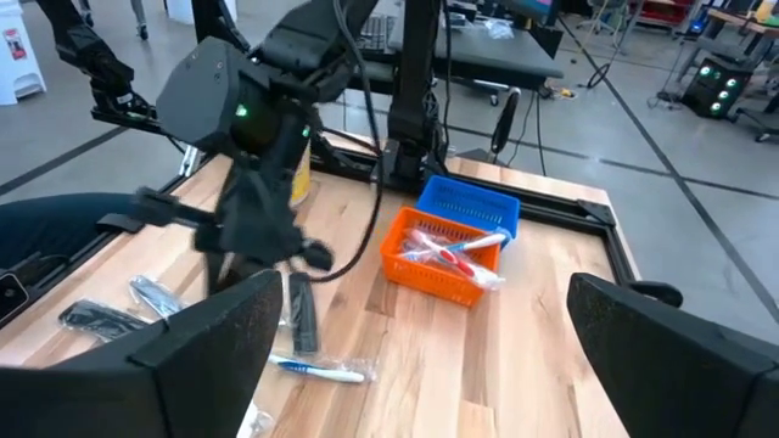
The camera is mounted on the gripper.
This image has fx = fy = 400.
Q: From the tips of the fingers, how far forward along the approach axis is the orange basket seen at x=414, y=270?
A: 36.6 cm
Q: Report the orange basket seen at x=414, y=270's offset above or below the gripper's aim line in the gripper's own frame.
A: down 18.8 cm
